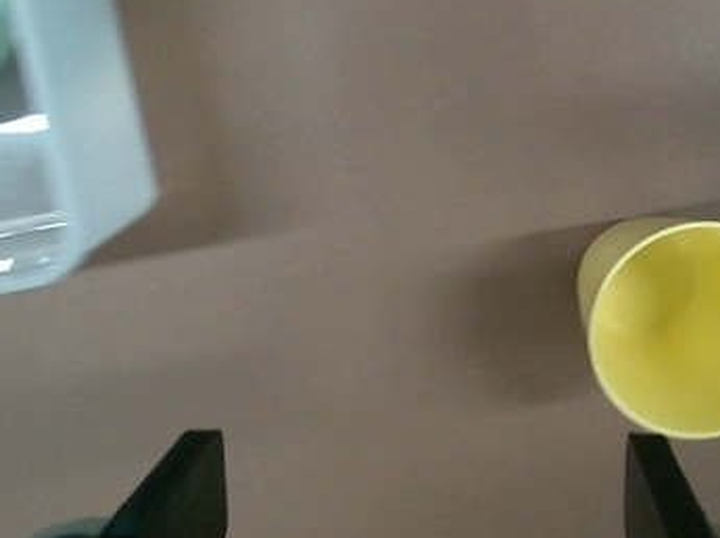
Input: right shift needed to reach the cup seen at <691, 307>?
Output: Yes
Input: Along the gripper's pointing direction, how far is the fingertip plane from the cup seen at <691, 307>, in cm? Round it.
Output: ~18 cm
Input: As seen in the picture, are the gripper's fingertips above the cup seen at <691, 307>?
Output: No
